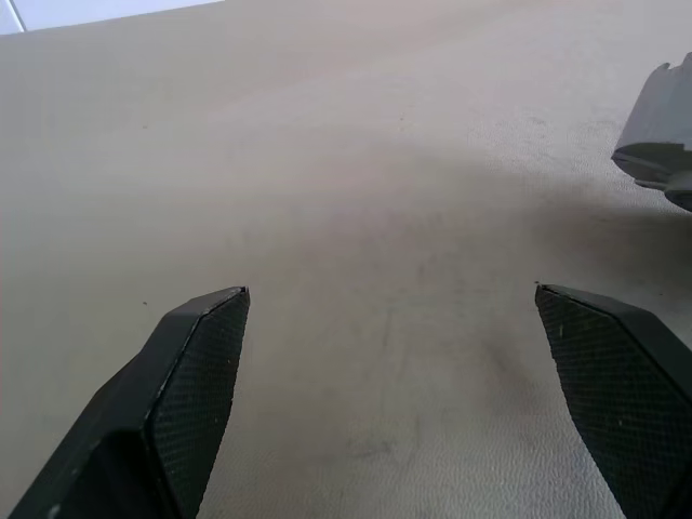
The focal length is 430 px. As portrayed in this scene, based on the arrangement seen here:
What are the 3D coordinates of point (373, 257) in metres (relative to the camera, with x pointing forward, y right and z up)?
(0.162, 0.010, 0.002)

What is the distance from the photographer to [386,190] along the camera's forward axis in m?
0.194

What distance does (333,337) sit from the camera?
0.440 feet

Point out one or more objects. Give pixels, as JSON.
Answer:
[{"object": "table", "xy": [453, 184]}]

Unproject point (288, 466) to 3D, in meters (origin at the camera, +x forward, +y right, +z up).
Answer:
(0.103, -0.014, -0.050)

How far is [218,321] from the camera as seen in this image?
82mm

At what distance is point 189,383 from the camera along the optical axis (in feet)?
0.221

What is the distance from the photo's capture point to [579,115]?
232 millimetres

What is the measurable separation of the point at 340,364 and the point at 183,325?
6.4 cm

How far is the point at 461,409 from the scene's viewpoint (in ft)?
0.376

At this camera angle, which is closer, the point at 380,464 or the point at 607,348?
the point at 607,348

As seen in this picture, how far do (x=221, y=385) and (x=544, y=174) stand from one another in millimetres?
173

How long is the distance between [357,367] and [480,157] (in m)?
0.133

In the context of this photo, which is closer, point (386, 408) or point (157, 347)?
point (157, 347)

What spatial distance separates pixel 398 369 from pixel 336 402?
0.068 ft

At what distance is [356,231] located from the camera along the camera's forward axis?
0.573ft

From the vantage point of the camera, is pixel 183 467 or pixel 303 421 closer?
pixel 183 467

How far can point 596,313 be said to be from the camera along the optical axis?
78 mm
